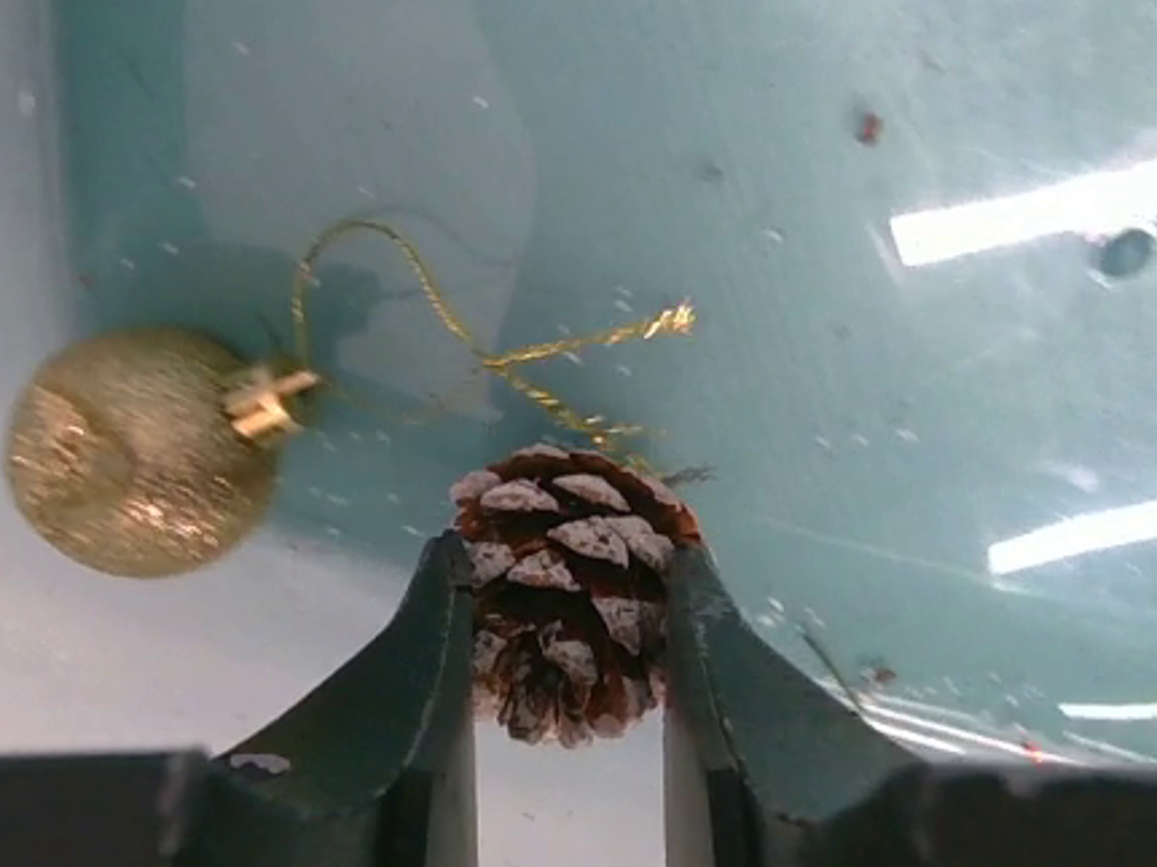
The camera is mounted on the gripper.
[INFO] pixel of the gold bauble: (x=140, y=452)
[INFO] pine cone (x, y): (x=570, y=591)
